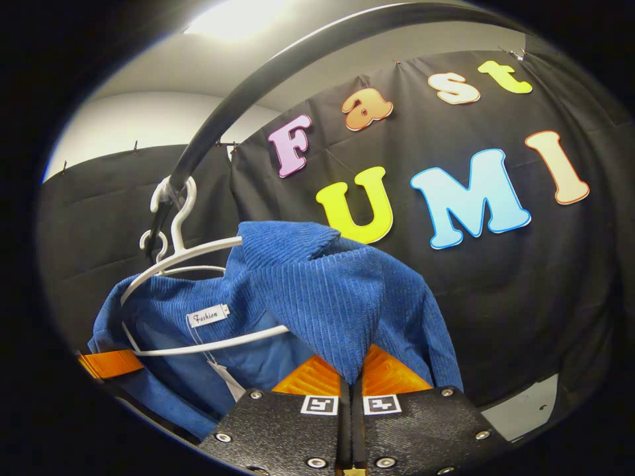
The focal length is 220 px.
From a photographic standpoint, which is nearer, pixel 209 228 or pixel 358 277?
pixel 358 277

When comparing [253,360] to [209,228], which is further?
[209,228]

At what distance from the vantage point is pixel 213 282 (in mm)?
222

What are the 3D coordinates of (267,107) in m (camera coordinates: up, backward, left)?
(2.098, -2.434, 0.804)

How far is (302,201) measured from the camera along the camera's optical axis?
1006 millimetres

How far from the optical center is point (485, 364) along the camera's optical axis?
0.48m

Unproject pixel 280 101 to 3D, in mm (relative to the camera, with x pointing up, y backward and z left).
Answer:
(2174, -2384, 616)

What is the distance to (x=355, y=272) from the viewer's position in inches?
5.27

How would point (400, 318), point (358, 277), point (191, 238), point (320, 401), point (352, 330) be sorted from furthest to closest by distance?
point (191, 238), point (400, 318), point (358, 277), point (352, 330), point (320, 401)

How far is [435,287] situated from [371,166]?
0.59 metres

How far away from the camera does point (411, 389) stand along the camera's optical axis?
2.76 inches

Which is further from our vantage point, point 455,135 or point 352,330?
point 455,135

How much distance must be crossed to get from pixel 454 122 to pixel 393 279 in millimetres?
779

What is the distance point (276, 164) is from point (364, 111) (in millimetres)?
556

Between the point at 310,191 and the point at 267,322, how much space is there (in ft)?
2.83

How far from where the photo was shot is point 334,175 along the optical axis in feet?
3.00

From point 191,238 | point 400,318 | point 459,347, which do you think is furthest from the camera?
point 191,238

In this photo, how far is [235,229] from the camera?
3.726 ft

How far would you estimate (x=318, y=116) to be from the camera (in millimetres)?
929

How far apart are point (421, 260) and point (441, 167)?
15.44 inches

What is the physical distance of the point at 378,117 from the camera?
2.440 feet

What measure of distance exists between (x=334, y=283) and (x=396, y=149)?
2.586 feet

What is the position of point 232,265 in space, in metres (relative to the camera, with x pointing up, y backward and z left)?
(-0.033, -0.221, 0.095)
